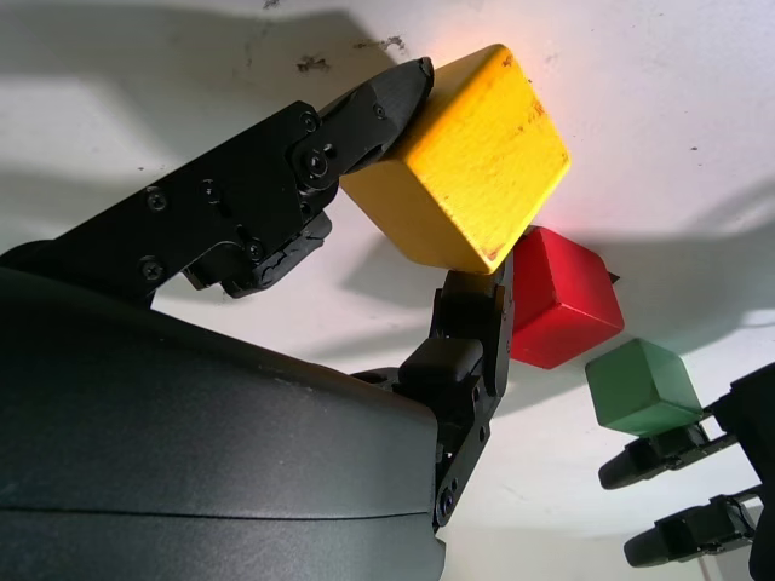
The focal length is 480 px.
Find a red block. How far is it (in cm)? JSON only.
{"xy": [560, 301], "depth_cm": 20.0}
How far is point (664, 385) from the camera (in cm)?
29.8
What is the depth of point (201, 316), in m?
0.288
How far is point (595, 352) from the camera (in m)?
0.327
